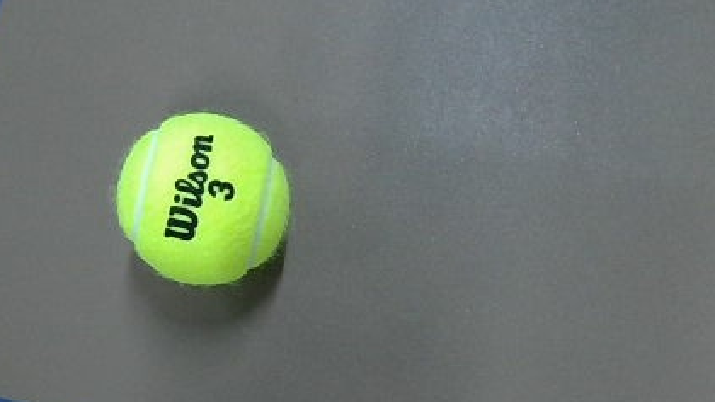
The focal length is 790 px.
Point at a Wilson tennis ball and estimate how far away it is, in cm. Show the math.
Position in the image: (205, 191)
Edges: (157, 127), (248, 269)
Apparent size = √((248 - 157)² + (269 - 127)²) = 169 px
Actual size ≈ 6.4 cm
Depth = focal length · actual size / apparent size = 790 · 6.4 / 169 = 29.9 cm
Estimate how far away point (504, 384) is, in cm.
33.7
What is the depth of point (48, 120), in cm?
36.7
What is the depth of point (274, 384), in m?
0.35
